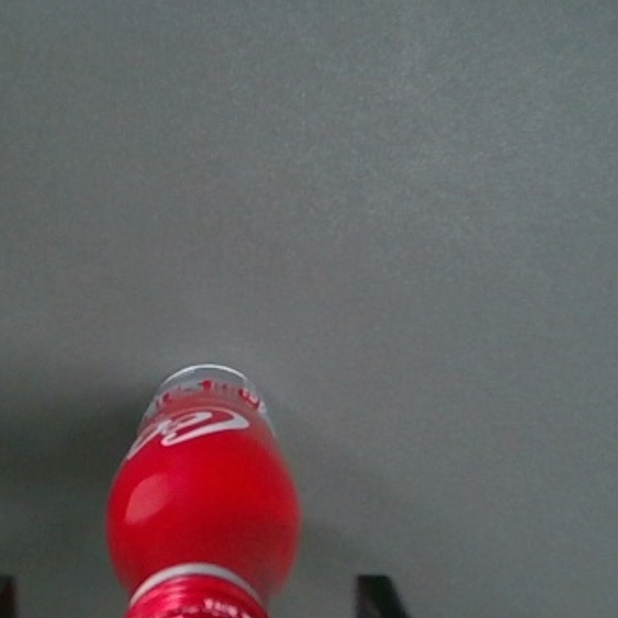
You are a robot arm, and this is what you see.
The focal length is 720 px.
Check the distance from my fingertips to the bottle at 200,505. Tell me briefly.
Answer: About 2.5 cm.
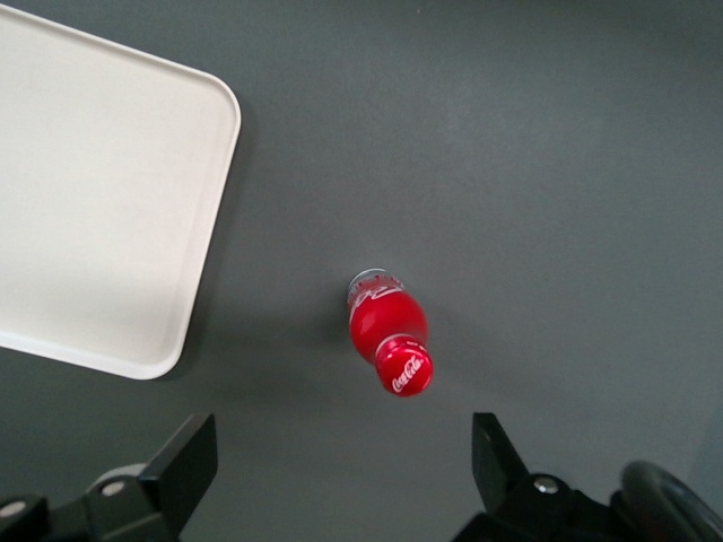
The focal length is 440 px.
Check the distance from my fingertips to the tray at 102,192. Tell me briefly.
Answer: About 31.2 cm.
